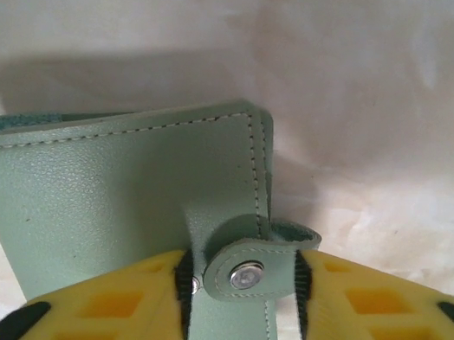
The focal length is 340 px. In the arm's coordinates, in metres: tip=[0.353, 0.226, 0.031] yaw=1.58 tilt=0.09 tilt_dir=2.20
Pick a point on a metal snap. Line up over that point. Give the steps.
Metal snap: pixel (246, 275)
Going straight down, the gripper lands at: (244, 266)
Gap right in the image: about 0.001 m
Gap up in the image: about -0.002 m
Image right, in the arm's axes = (cos(yaw), sin(yaw)) = (cos(1.58), sin(1.58)) = (-0.009, 1.000)
Image up, in the arm's axes = (-sin(yaw), cos(yaw)) = (-1.000, -0.009)
Move = gap right * image right + gap up * image up = 0.001 * (-0.009, 1.000) + (-0.002) * (-1.000, -0.009) = (0.002, 0.001) m
Target = tip + move = (0.353, 0.226) + (0.002, 0.001) = (0.355, 0.227) m
Length of the move = sqrt(0.002^2 + 0.001^2) = 0.002 m
Lined up to begin with (within 0.02 m)? 0.002 < 0.02, so yes
